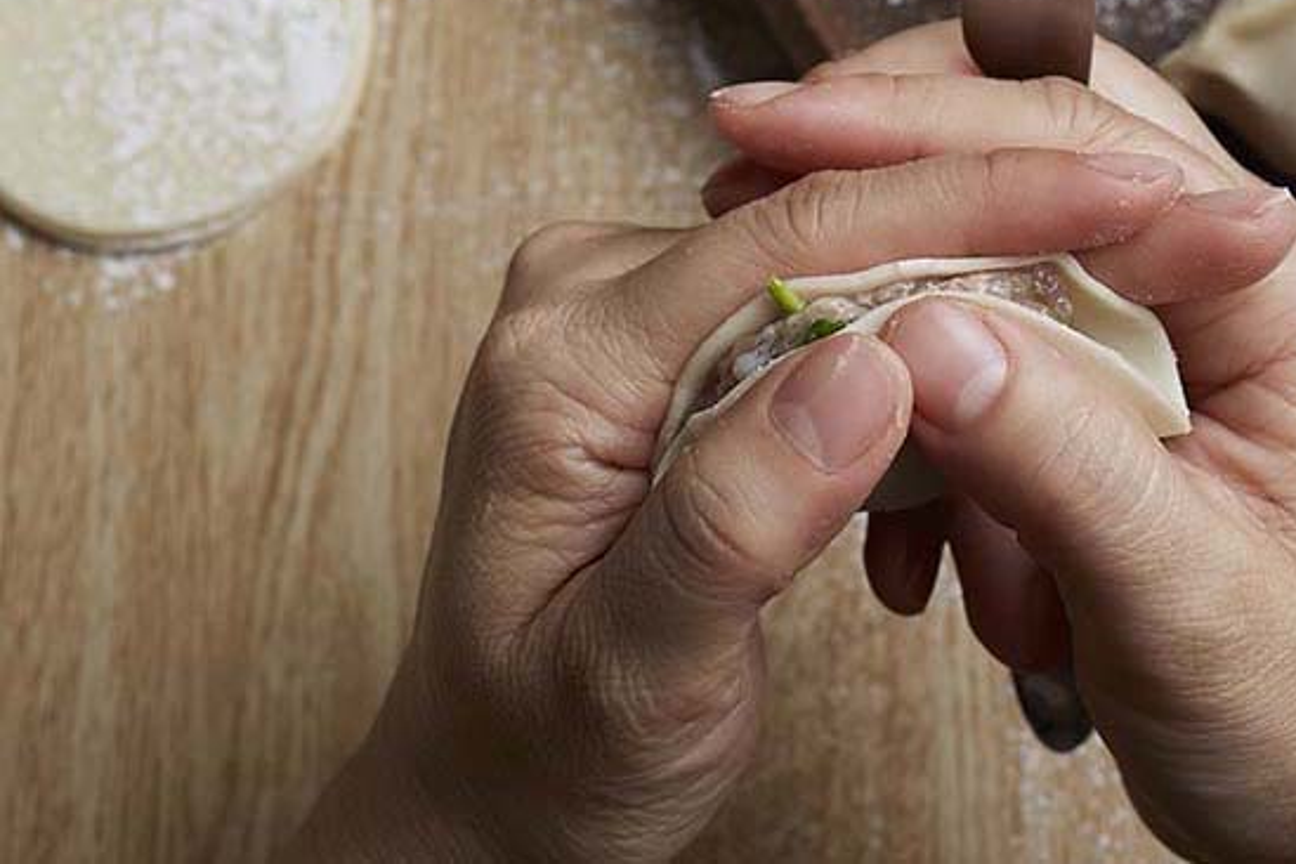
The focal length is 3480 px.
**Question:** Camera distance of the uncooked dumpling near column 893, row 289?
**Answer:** 537 mm.

